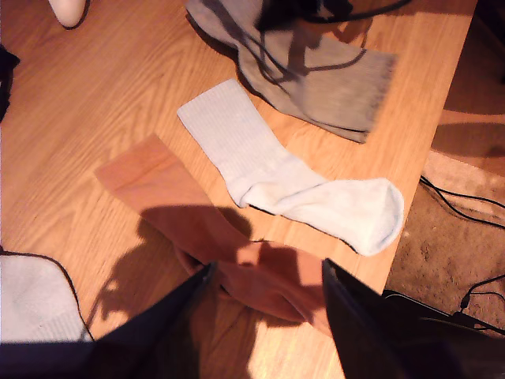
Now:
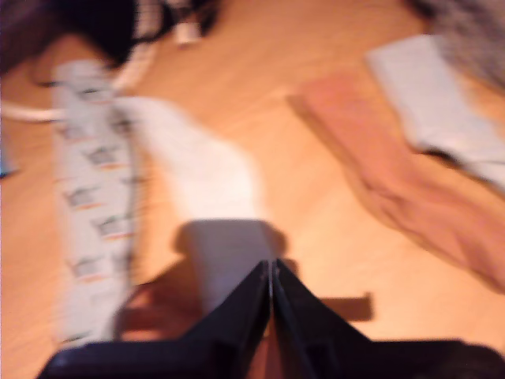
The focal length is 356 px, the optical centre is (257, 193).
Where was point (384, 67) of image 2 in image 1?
[197, 122]
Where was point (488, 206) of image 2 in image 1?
[318, 246]
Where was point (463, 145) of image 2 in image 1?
[281, 193]
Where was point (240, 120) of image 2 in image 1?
[52, 217]
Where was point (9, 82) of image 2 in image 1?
out of view
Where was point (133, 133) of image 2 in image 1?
out of view
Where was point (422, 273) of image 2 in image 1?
[267, 338]
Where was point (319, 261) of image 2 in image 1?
hidden
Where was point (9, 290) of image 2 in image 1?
out of view
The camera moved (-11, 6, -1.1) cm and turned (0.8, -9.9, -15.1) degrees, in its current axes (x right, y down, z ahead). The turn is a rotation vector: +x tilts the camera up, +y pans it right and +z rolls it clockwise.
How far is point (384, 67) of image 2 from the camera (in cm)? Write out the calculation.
In image 1: (197, 122)
Lens distortion: small
With the camera's turn undone = (197, 122) rotated by (-0.8, 9.9, 15.1) degrees = (278, 123)
Parallax in x = 278 - 384 = -106 px
Pixels from centre = 278 - 257 = 21 px
Depth = (focal length · move right - pixels from centre · move ahead) / parallax = (356 · (-11) - 21 · (-1.1)) / (-106) = (-3916 - (-23.1)) / (-106) = -3892.9 / (-106) = 36.7 cm
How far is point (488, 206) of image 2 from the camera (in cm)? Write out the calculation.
In image 1: (318, 246)
Lens distortion: small
With the camera's turn undone = (318, 246) rotated by (-0.8, 9.9, 15.1) degrees = (366, 276)
Parallax in x = 366 - 488 = -122 px
Pixels from centre = 366 - 257 = 109 px
Depth = (focal length · move right - pixels from centre · move ahead) / parallax = (356 · (-11) - 109 · (-1.1)) / (-122) = (-3916 - (-119.9)) / (-122) = -3796.1 / (-122) = 31.1 cm
